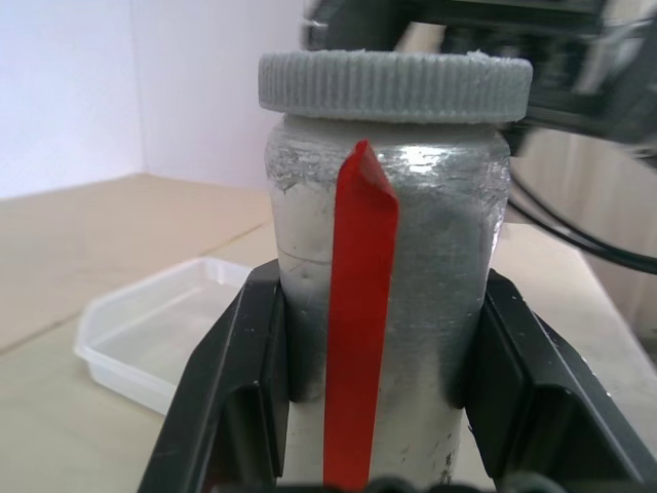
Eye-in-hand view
Query: The jar at 430,258 — depth?
Result: 6.3 cm
Query: How far away does the point at 448,229 sit from the point where this was shot?
Result: 6.2 cm
Query: How far is the point at 267,315 from me, looking through this camera?
Result: 6.9 cm
